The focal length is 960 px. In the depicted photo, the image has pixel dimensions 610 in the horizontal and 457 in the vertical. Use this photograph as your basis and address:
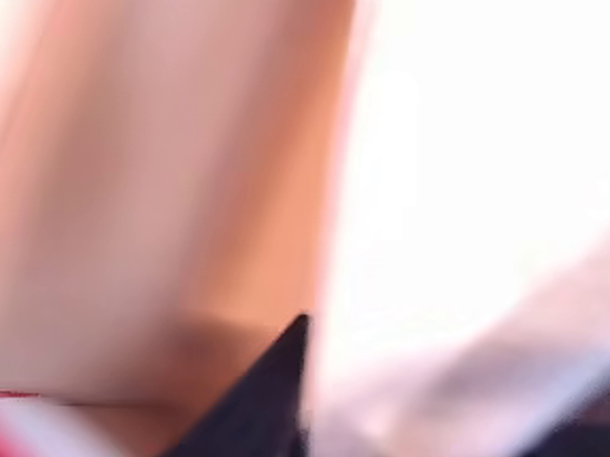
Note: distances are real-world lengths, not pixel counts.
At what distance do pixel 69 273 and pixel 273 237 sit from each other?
87 millimetres

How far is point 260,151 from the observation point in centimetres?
43.7

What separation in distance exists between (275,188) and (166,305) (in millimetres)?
70

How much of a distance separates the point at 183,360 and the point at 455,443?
352 millimetres

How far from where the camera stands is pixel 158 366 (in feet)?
1.428

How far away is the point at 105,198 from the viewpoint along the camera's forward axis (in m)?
0.402

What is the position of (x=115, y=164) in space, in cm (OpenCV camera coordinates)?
(-7.8, -2.7, 40.0)

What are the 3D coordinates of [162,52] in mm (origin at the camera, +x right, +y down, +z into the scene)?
(-59, -73, 396)

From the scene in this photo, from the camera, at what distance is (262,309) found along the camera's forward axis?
0.420 m

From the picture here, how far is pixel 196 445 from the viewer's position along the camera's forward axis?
9.7 cm

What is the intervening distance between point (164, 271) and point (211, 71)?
0.090 meters

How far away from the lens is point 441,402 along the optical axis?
10.4 centimetres

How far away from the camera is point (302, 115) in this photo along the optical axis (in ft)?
1.405

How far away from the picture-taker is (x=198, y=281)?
1.443 feet

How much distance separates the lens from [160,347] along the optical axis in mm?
435

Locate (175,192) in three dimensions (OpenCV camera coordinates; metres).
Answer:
(-0.056, -0.016, 0.422)
